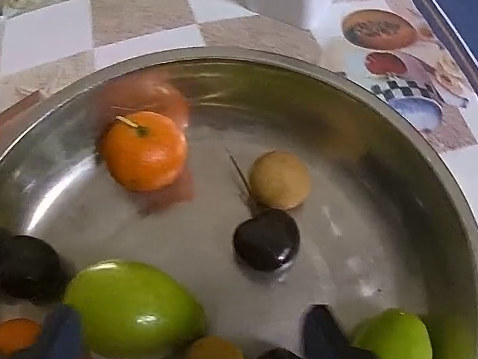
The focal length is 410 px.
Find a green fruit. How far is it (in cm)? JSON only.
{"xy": [136, 314], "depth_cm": 14.1}
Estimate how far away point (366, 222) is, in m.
0.175
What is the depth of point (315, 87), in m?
0.176
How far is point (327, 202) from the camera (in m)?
0.181
